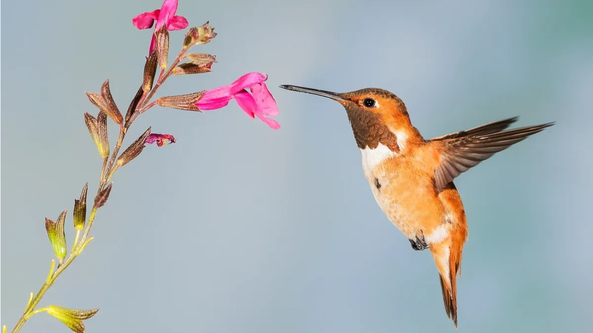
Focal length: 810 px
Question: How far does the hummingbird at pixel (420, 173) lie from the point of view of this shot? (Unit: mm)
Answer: 213

